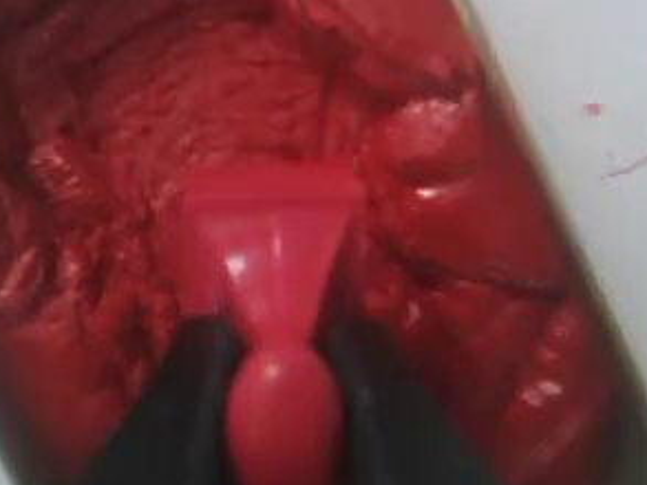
Operator: 7.7 cm: is the spot at pixel [639, 309] farther than that from the camera? Answer yes or no.
Robot: Yes.
Operator: What's the z-distance of the spot at pixel [495, 40] from the camera? A rough figure will do.
Robot: 17 cm.
Operator: what depth is the spot at pixel [460, 298] at
A rough figure will do.
Robot: 16 cm.
Operator: Is the spot at pixel [478, 272] nearer to the camera than the spot at pixel [153, 391], or the other way round?
Robot: The spot at pixel [153, 391].
